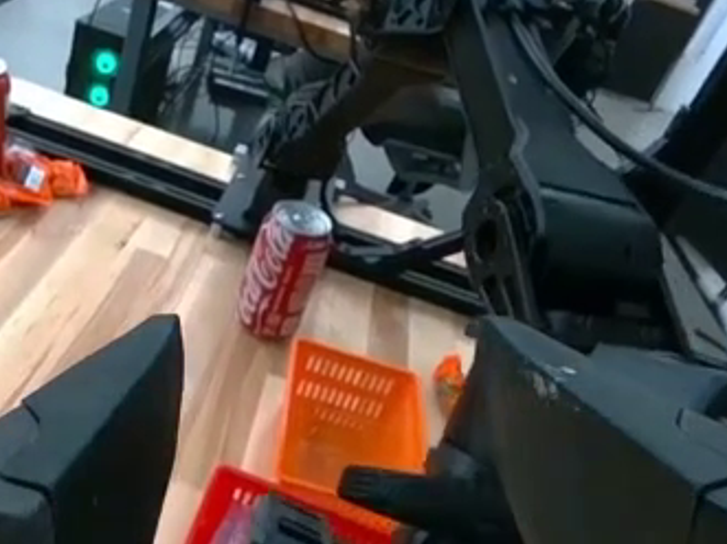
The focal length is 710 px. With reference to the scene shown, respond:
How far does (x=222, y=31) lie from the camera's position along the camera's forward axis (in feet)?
9.561

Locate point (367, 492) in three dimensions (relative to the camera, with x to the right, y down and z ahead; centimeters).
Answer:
(0.1, 9.7, 32.2)

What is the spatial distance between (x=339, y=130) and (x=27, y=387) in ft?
1.197

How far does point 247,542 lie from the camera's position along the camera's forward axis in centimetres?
30.4

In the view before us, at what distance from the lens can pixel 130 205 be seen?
770 millimetres

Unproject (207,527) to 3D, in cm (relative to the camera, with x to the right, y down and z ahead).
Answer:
(-9.8, 15.8, 44.0)

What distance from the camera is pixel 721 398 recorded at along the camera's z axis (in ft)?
0.812

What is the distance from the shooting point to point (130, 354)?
8.6 cm

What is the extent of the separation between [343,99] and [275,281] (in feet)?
0.578

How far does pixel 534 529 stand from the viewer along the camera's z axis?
0.093m

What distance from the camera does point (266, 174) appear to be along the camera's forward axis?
0.794 meters

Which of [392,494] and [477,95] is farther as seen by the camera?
[477,95]

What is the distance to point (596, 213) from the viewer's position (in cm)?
32.0

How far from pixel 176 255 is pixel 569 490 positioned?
0.680 meters

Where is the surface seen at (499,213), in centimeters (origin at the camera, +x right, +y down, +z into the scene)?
(5.8, -2.6, 32.0)

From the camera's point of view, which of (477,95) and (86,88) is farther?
(86,88)

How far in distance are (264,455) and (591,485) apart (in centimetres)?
50.9

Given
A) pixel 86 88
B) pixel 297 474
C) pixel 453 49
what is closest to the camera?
pixel 453 49

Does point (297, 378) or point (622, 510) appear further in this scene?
point (297, 378)

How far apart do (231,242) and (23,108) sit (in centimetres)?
32.1

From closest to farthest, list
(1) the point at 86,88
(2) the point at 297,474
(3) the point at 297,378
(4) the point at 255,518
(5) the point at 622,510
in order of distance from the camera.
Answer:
(5) the point at 622,510 → (4) the point at 255,518 → (2) the point at 297,474 → (3) the point at 297,378 → (1) the point at 86,88

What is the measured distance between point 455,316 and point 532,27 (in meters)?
0.430

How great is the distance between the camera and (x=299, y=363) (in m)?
0.611
